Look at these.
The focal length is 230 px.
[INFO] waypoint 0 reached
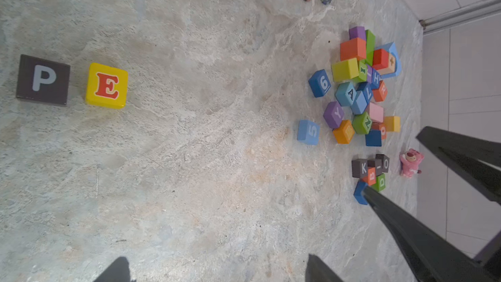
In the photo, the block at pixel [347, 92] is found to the right of the gripper.
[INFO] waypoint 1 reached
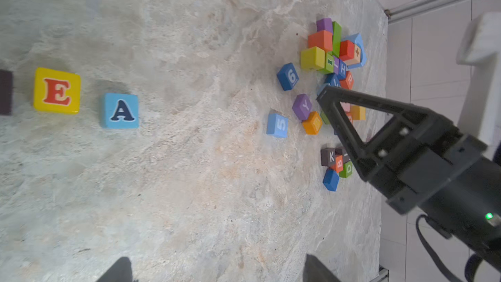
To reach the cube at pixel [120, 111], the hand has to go left.
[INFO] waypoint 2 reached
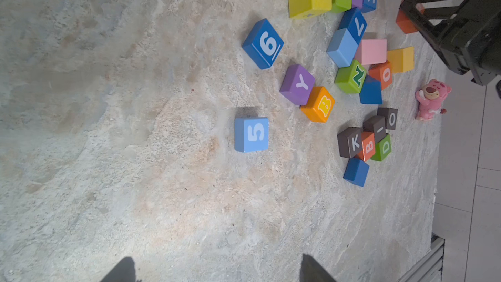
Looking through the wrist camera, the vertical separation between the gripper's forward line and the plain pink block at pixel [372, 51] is four centimetres up.
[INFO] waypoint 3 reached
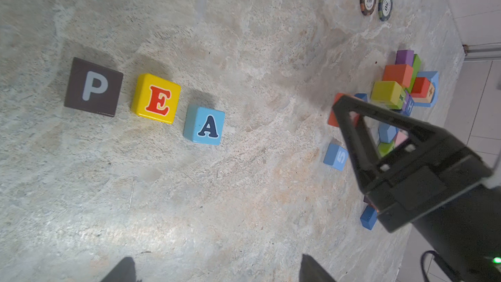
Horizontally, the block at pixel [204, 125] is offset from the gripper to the left.
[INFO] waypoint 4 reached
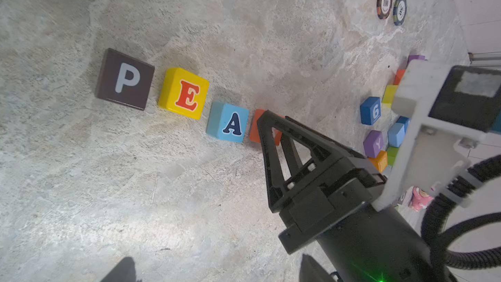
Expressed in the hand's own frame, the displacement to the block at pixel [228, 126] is one centimetre to the right, zero centimetres up and eleven centimetres forward.
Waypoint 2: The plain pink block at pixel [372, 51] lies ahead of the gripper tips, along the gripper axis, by twenty-four centimetres.
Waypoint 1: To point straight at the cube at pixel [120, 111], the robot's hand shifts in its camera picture up.
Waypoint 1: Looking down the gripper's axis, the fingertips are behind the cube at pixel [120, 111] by twelve centimetres.
